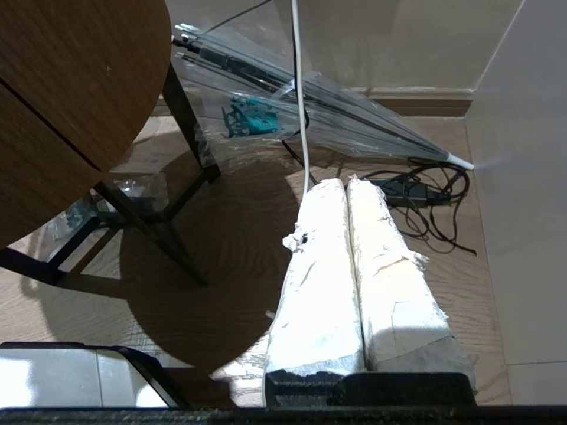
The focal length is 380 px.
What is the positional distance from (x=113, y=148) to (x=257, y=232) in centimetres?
43.9

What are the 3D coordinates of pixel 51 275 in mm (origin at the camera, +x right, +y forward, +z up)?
(-412, 702, -113)

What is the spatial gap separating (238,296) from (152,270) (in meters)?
0.17

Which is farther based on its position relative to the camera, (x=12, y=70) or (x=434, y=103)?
(x=434, y=103)

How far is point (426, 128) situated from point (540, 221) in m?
0.34

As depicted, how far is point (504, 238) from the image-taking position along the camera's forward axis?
61.0 cm

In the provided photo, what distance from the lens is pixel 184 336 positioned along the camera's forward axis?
674mm

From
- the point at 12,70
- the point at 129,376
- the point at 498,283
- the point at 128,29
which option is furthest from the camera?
the point at 498,283

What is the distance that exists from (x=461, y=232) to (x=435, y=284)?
0.369 ft

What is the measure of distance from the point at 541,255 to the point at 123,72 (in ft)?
1.80

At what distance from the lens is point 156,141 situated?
829 millimetres

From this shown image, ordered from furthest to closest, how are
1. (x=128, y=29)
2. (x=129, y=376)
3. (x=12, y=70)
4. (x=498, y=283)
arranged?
(x=498, y=283) → (x=129, y=376) → (x=128, y=29) → (x=12, y=70)

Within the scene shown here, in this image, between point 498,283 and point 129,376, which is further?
point 498,283

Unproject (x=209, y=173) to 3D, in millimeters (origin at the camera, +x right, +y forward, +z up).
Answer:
(-143, 760, 76)

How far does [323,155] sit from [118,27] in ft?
1.76

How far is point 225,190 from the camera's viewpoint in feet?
2.51

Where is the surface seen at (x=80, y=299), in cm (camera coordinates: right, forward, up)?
(-37.0, 71.7, -16.0)

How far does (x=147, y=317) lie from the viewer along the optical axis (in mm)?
692

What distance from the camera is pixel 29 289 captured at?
0.73 meters

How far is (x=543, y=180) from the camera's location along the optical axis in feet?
1.64

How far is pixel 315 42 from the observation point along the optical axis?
0.65 meters

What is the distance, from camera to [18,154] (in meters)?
0.24

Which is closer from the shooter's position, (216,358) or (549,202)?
(549,202)
